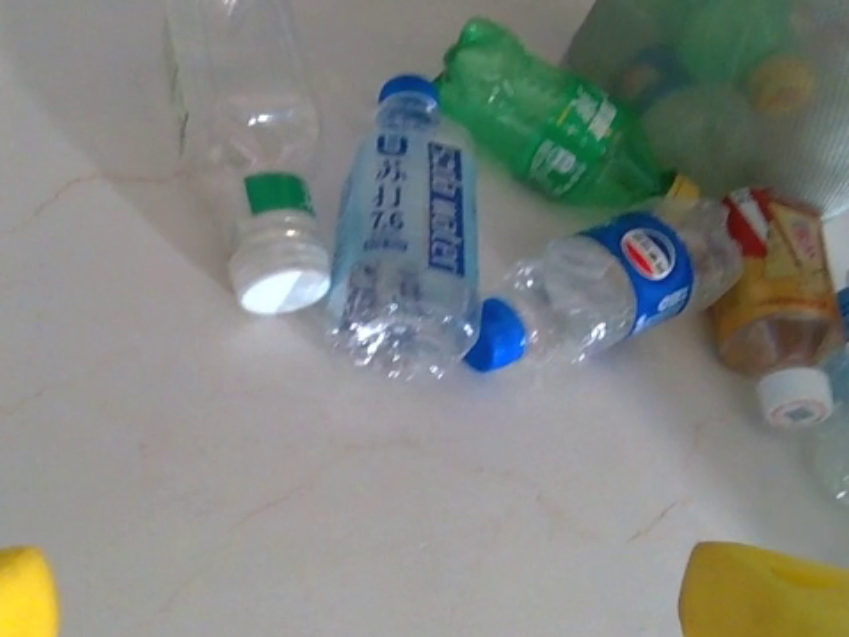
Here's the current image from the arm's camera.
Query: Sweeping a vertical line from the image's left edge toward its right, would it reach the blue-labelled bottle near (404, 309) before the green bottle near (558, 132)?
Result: yes
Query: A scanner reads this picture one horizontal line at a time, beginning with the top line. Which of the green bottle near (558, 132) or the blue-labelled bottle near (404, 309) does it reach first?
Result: the green bottle
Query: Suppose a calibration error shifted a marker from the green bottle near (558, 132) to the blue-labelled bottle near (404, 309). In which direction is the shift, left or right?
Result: left
